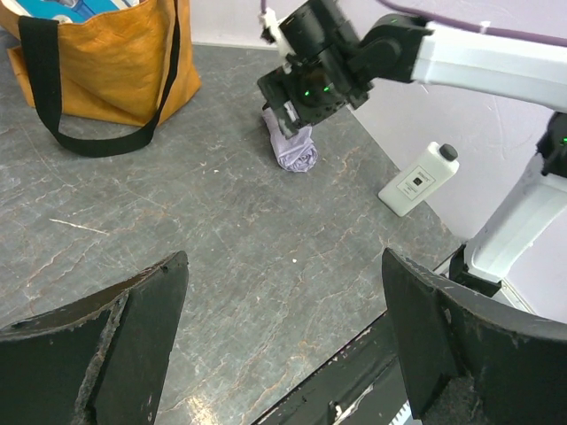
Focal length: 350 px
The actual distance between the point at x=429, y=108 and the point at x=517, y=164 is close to 9 in.
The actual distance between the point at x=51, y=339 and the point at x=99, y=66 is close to 17 in.
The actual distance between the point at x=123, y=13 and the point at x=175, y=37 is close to 3 in.
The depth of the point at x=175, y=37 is 18 in.
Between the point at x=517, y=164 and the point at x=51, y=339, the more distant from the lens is the point at x=517, y=164.
